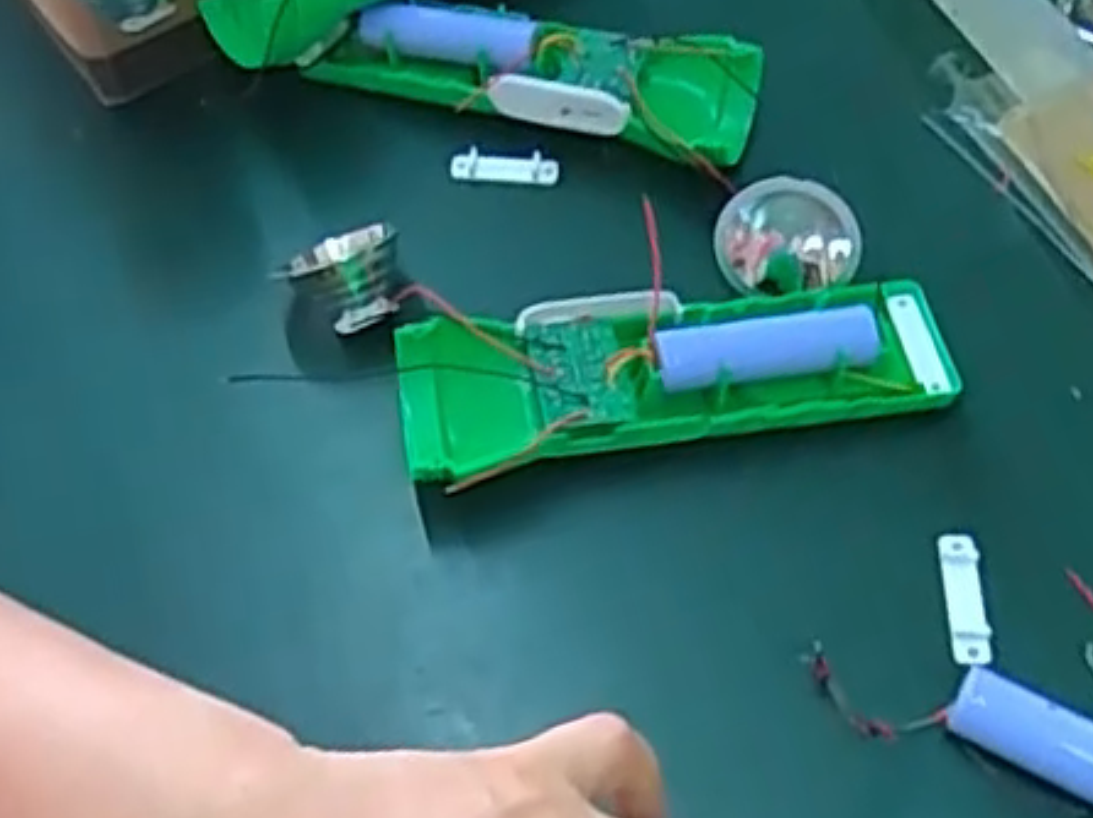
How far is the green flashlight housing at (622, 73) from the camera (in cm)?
48.2
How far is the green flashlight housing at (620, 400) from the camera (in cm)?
40.7
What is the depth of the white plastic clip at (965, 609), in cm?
37.9
